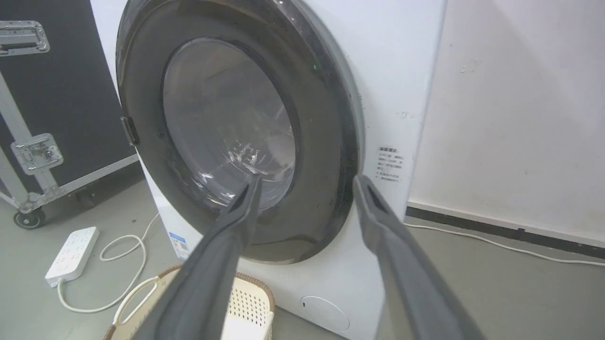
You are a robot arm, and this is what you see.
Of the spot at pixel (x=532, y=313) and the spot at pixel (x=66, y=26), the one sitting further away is the spot at pixel (x=66, y=26).
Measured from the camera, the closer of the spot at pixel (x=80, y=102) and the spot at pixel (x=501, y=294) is the spot at pixel (x=501, y=294).
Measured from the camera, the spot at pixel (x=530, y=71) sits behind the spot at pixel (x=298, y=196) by 22.4 cm.
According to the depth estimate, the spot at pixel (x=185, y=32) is 32.6 cm from the camera.
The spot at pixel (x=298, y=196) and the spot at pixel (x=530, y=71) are 70.4 cm apart.
